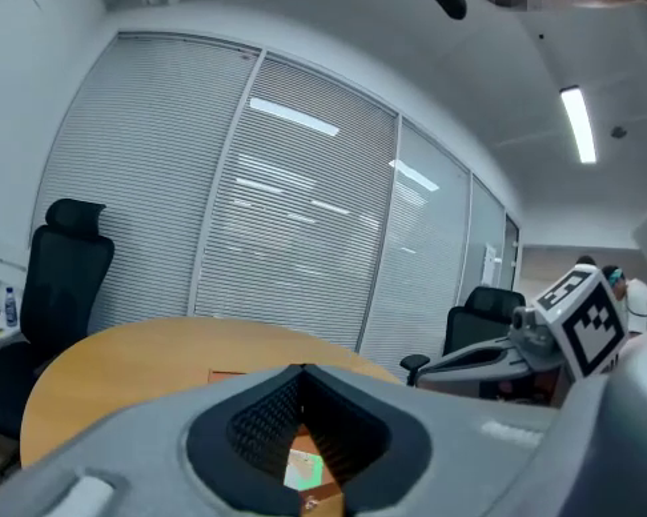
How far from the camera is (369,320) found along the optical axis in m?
1.368

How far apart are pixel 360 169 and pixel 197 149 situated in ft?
3.277

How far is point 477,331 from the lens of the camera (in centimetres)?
97.9

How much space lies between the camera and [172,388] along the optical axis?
1.079 feet

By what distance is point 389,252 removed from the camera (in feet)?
4.679

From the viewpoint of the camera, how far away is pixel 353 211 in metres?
1.286

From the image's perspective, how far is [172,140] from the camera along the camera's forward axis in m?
0.818

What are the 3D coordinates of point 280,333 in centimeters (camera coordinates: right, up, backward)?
(-20.2, -35.6, -89.4)

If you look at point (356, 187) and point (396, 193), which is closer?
point (356, 187)

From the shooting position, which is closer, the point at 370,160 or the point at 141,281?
the point at 141,281

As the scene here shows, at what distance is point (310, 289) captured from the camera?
3.896ft

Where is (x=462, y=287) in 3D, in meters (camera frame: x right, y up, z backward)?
(1.475, -0.291, -1.905)

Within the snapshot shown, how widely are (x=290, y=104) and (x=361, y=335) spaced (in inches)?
63.05

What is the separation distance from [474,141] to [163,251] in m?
3.238

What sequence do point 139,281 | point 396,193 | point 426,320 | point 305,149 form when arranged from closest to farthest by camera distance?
point 139,281 → point 305,149 → point 396,193 → point 426,320

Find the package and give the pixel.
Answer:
(305,469)

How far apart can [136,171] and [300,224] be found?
0.949m

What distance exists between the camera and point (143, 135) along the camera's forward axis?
0.740 m
